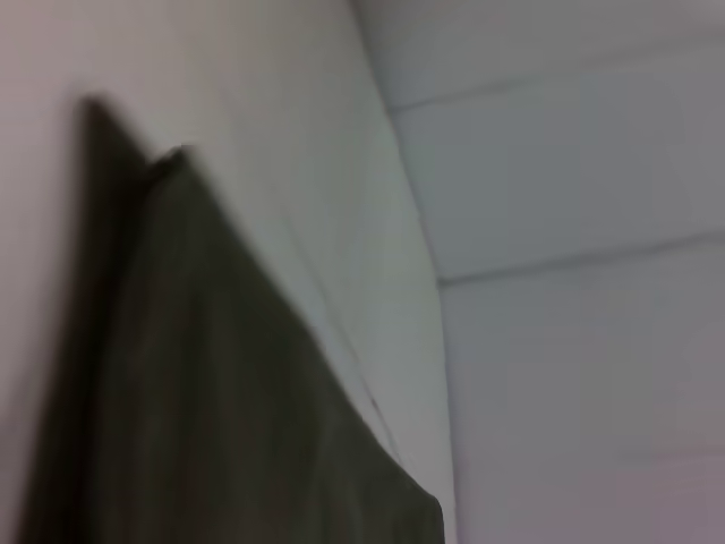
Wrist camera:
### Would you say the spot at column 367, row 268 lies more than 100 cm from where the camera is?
no

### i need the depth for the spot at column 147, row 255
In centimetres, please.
26.7 cm

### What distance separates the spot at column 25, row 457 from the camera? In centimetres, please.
19.5 cm

